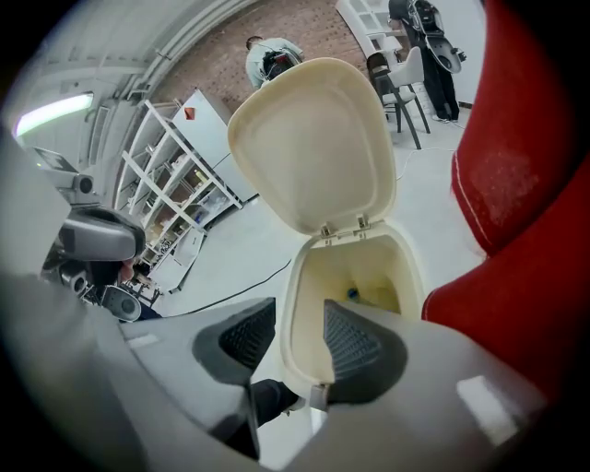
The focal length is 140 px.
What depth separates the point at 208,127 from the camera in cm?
122.9

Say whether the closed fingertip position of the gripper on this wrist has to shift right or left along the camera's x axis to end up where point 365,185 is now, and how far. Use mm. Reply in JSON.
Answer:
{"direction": "right", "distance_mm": 101}

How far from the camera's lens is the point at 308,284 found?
0.28 metres

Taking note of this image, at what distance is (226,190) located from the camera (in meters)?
1.81

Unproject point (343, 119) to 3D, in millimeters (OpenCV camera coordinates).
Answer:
(48, -118, 118)

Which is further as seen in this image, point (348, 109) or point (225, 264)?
point (225, 264)

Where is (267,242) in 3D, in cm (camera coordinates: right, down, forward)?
(-24.0, 7.9, 111.2)

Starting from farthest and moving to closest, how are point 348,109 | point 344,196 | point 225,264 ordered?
point 225,264, point 344,196, point 348,109

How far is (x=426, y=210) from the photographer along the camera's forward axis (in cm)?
56.4

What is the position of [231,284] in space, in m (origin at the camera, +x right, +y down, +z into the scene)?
(-0.525, 0.410, 1.020)

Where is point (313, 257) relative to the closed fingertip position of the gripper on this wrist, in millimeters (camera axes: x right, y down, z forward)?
(41, -2, 180)

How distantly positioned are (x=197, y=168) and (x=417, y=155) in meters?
2.86

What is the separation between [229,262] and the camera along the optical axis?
124.5cm

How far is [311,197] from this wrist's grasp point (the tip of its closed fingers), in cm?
15.0

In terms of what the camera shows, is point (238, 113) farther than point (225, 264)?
No

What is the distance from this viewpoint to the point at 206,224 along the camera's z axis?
7.946ft

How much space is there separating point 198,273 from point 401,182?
2155 millimetres

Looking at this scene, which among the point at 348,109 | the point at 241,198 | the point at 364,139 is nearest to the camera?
the point at 348,109

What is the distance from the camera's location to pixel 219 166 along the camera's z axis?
1.57 meters

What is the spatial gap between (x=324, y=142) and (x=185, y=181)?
293.7cm

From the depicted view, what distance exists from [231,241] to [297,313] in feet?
4.76

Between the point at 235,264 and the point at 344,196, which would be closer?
the point at 344,196

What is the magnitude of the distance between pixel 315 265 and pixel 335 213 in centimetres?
12.8

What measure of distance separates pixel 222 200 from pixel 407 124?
2.71 metres

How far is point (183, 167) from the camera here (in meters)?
1.54

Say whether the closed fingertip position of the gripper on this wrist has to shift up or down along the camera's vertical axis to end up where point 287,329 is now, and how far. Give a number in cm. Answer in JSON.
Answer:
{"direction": "down", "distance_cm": 10.6}

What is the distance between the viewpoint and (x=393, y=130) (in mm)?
1262
